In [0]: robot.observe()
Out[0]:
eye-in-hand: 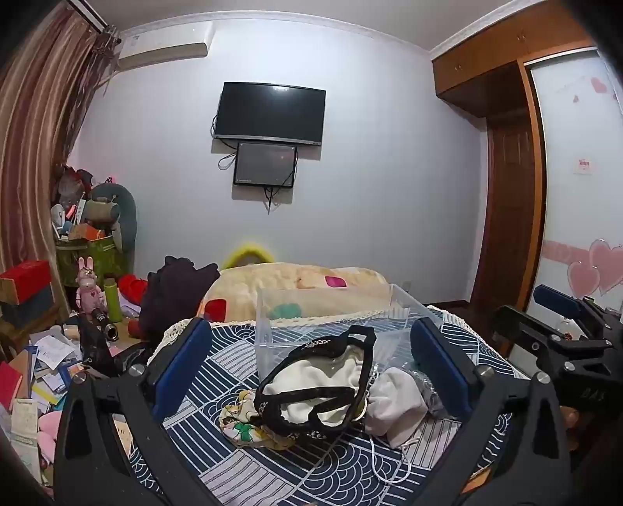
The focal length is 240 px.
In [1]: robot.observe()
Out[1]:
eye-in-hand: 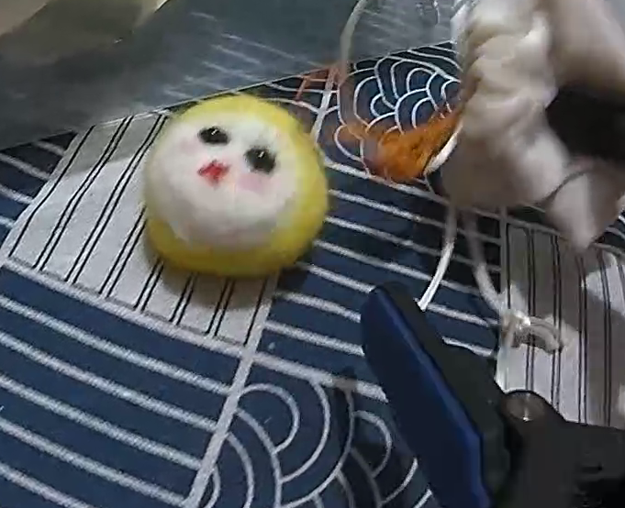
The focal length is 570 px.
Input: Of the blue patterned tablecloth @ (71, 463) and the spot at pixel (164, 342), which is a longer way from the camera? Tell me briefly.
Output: The spot at pixel (164, 342) is more distant.
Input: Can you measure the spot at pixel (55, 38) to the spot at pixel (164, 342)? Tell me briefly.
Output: That's roughly 0.1 metres.
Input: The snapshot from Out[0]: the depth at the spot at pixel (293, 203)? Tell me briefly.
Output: Around 1.6 metres.
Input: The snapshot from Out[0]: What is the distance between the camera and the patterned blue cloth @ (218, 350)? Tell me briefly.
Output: It's about 0.3 metres away.
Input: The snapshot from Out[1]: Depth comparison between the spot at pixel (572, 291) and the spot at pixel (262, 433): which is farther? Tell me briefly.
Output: I'd go with the spot at pixel (572, 291).
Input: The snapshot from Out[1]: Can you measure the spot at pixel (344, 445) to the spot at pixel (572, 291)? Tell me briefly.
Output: About 0.1 metres, straight-line.
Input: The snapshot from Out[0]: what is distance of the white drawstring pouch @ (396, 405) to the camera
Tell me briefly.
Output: Around 0.2 metres.
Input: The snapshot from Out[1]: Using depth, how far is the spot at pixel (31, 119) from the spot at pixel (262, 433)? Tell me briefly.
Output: My estimate is 0.1 metres.
